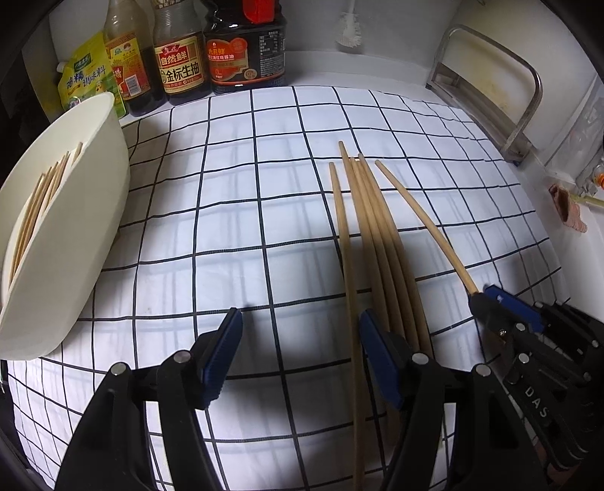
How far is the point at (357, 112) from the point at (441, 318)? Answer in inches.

Looks like 8.3 inches.

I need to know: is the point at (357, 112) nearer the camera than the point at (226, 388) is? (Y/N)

N

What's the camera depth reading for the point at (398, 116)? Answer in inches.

Roughly 8.4 inches from the viewpoint.

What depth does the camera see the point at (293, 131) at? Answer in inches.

The depth is 7.8 inches.

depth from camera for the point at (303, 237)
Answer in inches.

Its depth is about 5.9 inches.

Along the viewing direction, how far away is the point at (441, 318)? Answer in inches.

Maybe 5.1 inches.

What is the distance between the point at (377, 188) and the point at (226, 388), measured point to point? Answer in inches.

About 6.8 inches, straight-line.

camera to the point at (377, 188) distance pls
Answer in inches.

6.7 inches from the camera.

